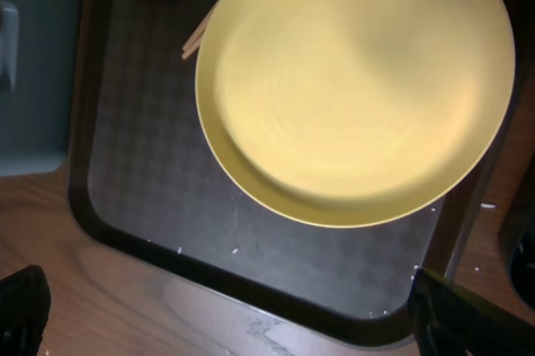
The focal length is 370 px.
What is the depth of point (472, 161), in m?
0.21
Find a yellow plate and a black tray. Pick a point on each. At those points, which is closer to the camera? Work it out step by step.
Yellow plate: at (356, 59), depth ≈ 23.6 cm
Black tray: at (158, 205), depth ≈ 30.3 cm
Compare the depths: 23.6 < 30.3
Closer: yellow plate
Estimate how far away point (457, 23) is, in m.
0.21
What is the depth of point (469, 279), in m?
0.23
